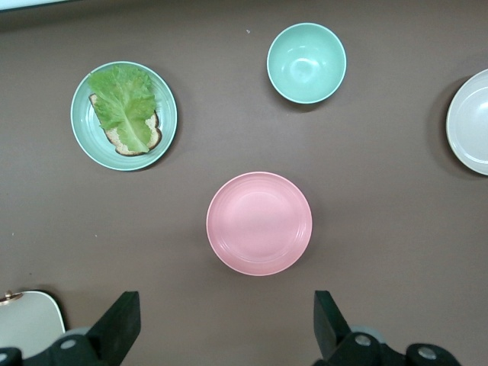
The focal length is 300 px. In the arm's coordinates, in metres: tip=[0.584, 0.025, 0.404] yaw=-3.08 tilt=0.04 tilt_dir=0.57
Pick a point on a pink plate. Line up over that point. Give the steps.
Pink plate: pixel (259, 223)
Where the gripper would land: (248, 195)
Gap right in the image ≈ 0.021 m
Gap up in the image ≈ -0.055 m
Image right, in the arm's axes = (cos(yaw), sin(yaw)) = (cos(-3.08), sin(-3.08)) = (-0.998, -0.062)
Image up, in the arm's axes = (-sin(yaw), cos(yaw)) = (0.062, -0.998)
Move = gap right · image right + gap up · image up = 0.021 · (-0.998, -0.062) + (-0.055) · (0.062, -0.998) = (-0.024, 0.054) m
Goal = tip + move = (0.584, 0.025) + (-0.024, 0.054) = (0.560, 0.079) m
Length of the move = √((-0.024)² + 0.054²) = 0.059 m
Lined up before moving (within 0.02 m)? 0.059 ≥ 0.02, so no
